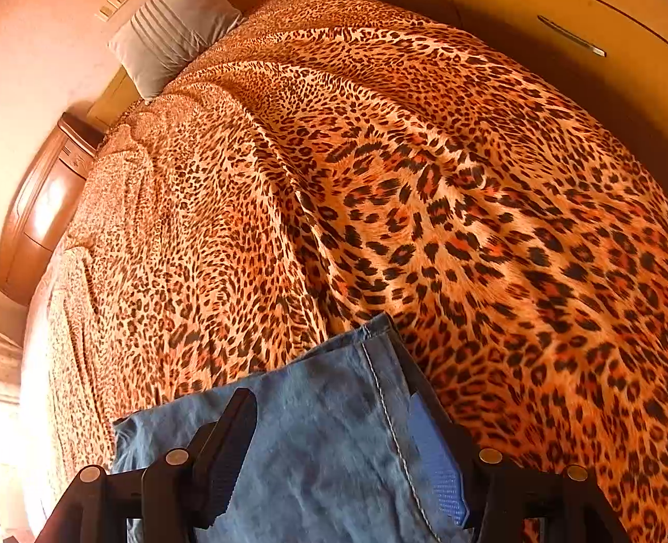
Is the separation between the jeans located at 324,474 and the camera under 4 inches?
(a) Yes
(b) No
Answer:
b
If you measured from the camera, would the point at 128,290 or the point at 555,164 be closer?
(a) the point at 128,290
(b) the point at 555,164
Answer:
b
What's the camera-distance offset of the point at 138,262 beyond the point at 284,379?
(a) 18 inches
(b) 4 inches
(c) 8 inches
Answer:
c
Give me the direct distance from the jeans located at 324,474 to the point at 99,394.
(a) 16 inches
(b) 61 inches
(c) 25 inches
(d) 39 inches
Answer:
a
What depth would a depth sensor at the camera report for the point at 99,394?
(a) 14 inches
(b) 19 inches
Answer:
a
